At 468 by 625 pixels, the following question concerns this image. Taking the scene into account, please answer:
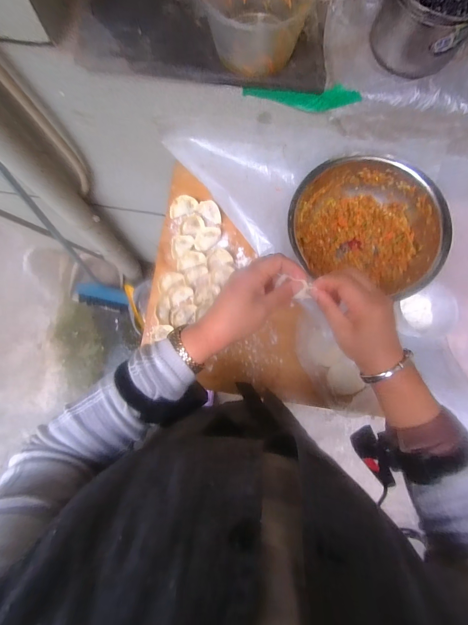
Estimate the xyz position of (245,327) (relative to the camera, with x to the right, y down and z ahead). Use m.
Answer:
(0.013, 0.016, 0.337)

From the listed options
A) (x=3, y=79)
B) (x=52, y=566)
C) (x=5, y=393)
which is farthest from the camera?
(x=5, y=393)

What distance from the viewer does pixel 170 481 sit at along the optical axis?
25.0 centimetres

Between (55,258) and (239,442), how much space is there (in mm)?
1507

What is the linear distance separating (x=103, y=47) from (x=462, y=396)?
809 mm

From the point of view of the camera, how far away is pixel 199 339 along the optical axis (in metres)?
0.331

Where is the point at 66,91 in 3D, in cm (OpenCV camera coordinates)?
(-30.3, -40.0, 54.5)

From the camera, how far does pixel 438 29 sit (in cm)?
39.8

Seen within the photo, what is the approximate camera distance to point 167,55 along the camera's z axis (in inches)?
18.27

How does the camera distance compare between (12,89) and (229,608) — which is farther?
(12,89)

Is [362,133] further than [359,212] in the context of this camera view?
No

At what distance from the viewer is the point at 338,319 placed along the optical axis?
0.341 metres

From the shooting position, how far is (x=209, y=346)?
33.3 centimetres

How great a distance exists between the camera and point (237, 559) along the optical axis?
187 mm

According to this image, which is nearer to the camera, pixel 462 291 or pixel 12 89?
pixel 12 89

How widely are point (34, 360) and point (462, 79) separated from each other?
5.616 feet

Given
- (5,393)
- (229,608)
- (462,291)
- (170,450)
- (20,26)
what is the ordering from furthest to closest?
(5,393)
(462,291)
(20,26)
(170,450)
(229,608)

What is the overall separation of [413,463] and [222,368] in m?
0.351

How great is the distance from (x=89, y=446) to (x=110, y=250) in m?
0.942

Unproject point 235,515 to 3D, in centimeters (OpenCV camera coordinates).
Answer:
(0.1, 14.2, 21.3)

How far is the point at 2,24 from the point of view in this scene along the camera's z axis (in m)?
0.440

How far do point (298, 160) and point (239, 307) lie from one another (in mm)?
419

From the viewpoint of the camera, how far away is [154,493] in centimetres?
23.9
